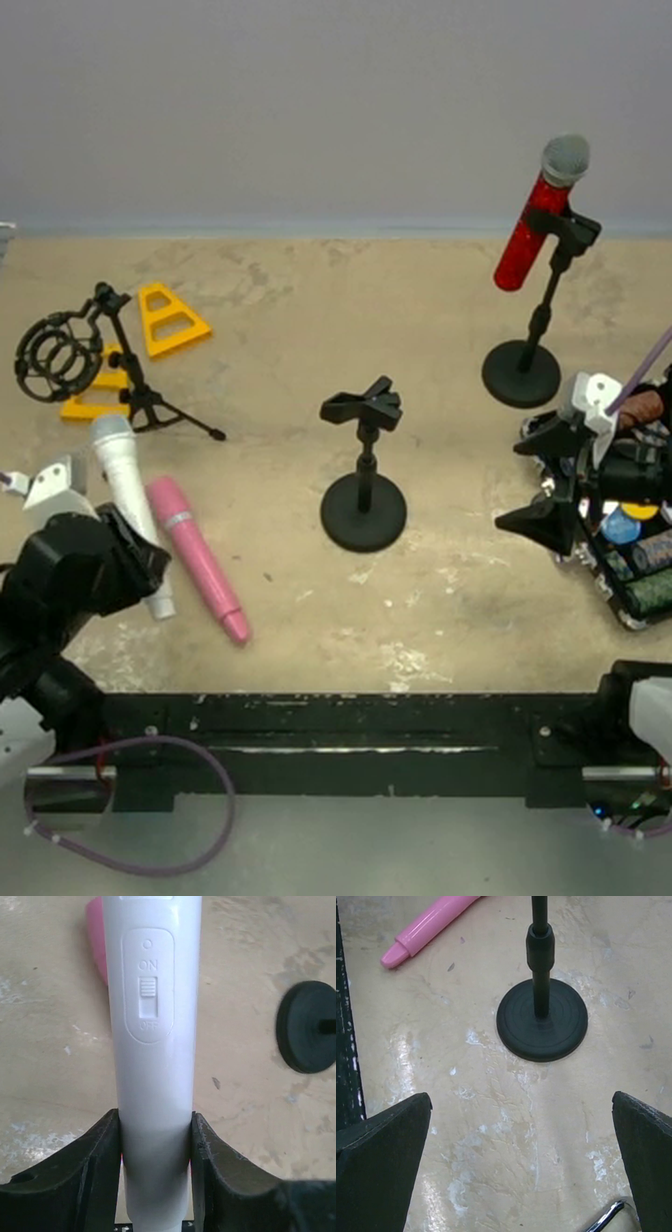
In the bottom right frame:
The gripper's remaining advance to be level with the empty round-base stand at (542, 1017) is 21.0 cm.
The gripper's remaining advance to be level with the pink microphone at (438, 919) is 34.9 cm.
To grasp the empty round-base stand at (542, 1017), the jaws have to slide right.
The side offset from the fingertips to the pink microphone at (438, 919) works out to 11.2 cm to the left.
